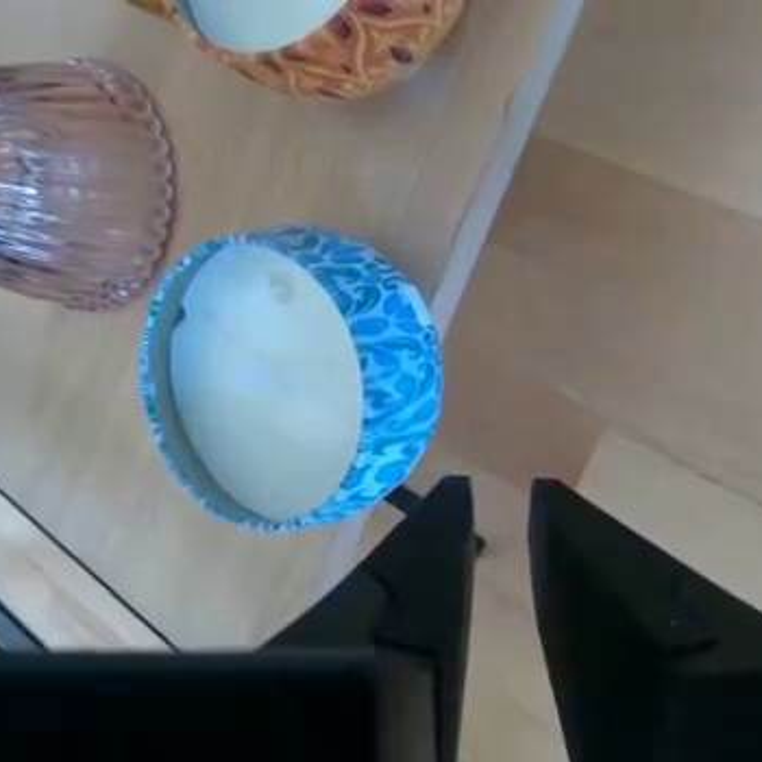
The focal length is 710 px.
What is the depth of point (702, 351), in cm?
27.0
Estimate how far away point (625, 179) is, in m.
0.27
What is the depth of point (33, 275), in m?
0.18
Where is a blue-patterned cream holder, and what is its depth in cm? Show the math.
Pixel: (373, 295)
Opposite edges: (269, 232), (315, 526)
Apparent size = √((315 − 269)² + (526 − 232)²) = 298 px
Physical size ≈ 5.5 cm
Distance = focal length × physical size ÷ apparent size = 710 × 5.5 ÷ 298 = 13.1 cm
